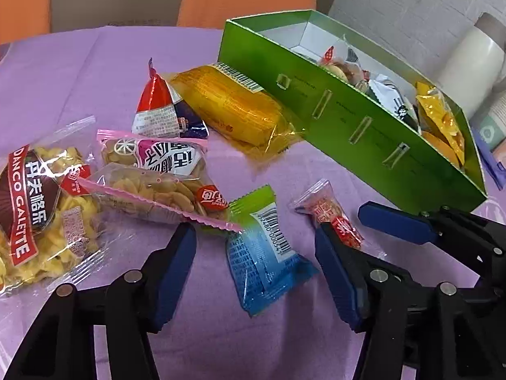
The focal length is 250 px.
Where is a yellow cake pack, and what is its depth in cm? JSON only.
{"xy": [230, 109], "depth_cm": 17.5}
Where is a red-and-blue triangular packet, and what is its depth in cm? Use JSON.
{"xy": [161, 113], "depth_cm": 15.8}
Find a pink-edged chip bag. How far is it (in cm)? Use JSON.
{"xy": [157, 178], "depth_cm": 11.5}
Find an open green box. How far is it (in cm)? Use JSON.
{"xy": [336, 117], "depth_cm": 19.0}
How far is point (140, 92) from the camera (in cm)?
20.6
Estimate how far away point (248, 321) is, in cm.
11.6
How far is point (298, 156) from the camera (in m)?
0.207
